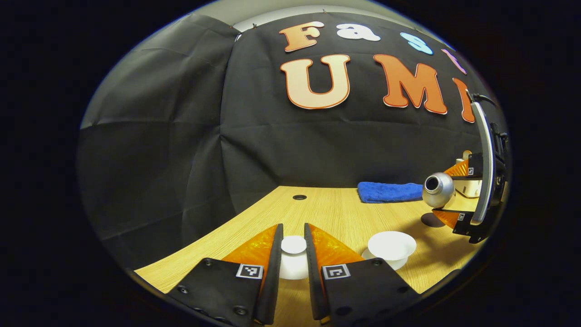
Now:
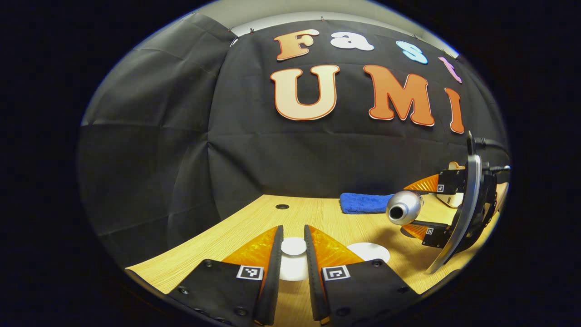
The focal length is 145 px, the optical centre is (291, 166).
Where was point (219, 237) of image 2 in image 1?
[236, 231]
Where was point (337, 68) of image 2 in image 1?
[347, 57]
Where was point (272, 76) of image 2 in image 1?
[282, 67]
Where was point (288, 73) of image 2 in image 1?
[298, 63]
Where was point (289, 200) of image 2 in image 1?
[306, 191]
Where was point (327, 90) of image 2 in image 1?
[339, 78]
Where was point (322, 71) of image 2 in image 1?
[333, 60]
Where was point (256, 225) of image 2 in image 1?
[274, 217]
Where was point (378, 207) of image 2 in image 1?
[397, 196]
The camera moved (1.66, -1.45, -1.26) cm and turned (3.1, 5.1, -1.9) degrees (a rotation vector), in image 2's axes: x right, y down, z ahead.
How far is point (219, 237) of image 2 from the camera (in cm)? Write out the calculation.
In image 1: (236, 231)
Lens distortion: too large to triangulate
Depth ≈ 30.0 cm
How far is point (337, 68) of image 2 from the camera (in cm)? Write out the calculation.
In image 1: (347, 57)
Lens distortion: too large to triangulate
Depth ≈ 50.3 cm
